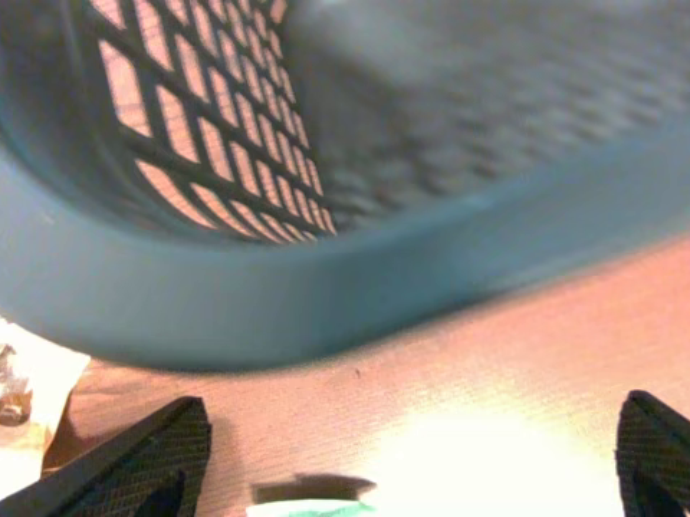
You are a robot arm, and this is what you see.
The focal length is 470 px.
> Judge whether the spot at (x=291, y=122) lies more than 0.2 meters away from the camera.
yes
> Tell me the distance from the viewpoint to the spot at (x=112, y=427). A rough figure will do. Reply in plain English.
Roughly 0.36 meters from the viewpoint.
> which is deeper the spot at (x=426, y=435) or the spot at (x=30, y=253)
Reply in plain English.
Looks like the spot at (x=426, y=435).
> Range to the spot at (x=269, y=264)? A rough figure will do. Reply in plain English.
Around 0.07 meters.
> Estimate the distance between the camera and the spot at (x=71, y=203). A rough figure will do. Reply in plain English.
Roughly 0.07 meters from the viewpoint.
